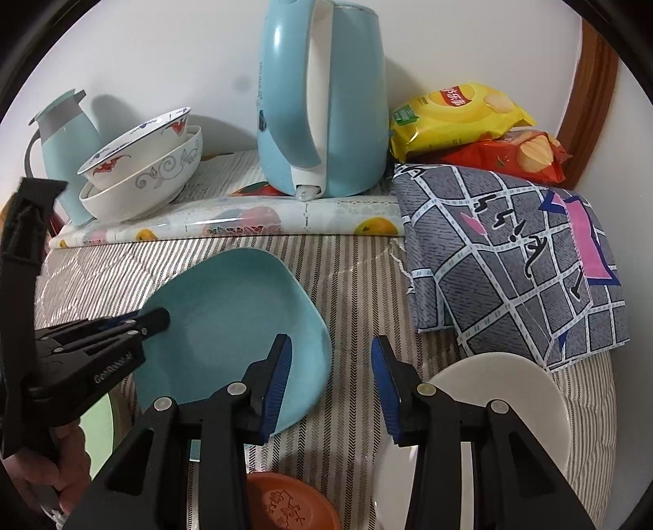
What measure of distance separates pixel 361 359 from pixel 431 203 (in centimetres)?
11.9

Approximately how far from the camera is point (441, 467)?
4.2 cm

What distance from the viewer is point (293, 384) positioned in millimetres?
153

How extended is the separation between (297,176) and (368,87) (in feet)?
0.350

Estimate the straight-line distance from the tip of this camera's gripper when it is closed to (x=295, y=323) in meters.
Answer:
0.050

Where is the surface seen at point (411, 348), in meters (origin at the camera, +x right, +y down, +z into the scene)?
(0.057, 0.051, 0.170)

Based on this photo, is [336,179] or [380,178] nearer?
[336,179]

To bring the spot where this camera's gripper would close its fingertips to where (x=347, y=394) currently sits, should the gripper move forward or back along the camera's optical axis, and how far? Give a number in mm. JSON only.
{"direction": "forward", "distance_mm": 25}

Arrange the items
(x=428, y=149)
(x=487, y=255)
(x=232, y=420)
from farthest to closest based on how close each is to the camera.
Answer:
(x=428, y=149) > (x=487, y=255) > (x=232, y=420)

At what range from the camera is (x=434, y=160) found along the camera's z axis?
0.250 metres

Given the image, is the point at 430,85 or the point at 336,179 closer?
the point at 336,179

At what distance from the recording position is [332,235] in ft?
0.754

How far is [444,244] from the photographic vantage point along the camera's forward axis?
0.150 metres

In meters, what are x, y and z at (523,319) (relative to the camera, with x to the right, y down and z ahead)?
(0.110, 0.024, 0.113)

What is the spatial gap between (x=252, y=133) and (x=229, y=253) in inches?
9.78

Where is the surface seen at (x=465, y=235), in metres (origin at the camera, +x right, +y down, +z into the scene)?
(0.085, -0.027, 0.143)

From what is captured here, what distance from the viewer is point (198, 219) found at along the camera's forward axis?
21.6 cm

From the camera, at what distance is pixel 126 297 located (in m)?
0.196

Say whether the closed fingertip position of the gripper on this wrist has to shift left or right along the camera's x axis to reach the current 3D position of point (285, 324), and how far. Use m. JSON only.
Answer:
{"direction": "left", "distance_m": 0.034}

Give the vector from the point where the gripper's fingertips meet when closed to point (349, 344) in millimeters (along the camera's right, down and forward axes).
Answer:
(11, 11, 45)

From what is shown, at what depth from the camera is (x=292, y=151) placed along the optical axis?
16.8 cm

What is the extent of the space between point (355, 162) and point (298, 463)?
0.814 ft

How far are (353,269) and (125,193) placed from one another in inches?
9.90

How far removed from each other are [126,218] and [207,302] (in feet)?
0.560

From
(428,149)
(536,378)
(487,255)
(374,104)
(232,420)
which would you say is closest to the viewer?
(232,420)

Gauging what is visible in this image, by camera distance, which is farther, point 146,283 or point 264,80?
point 146,283

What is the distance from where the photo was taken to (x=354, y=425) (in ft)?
0.469
